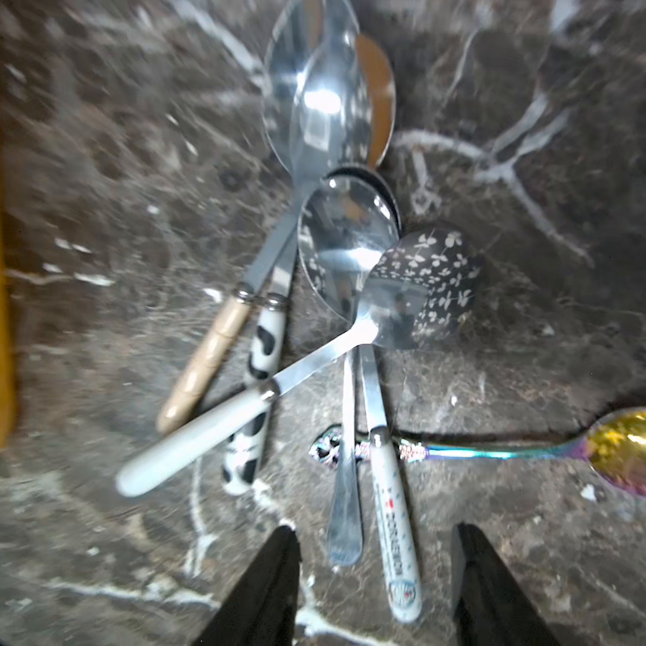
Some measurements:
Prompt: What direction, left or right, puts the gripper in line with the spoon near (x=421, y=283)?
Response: right

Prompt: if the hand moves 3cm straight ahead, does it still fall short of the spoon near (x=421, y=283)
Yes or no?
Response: yes

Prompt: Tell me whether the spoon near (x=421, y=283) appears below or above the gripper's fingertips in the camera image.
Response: above

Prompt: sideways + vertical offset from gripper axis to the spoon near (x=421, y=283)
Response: right: 1.8cm, up: 4.1cm

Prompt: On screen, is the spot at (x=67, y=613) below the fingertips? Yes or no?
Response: yes

